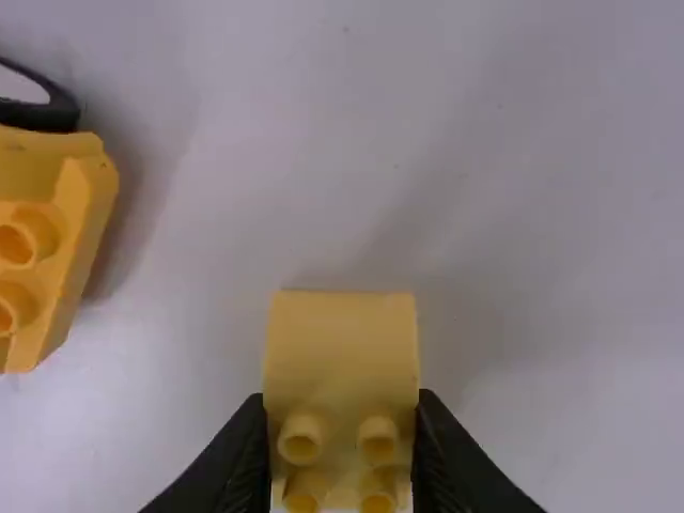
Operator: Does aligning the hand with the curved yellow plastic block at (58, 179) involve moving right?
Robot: no
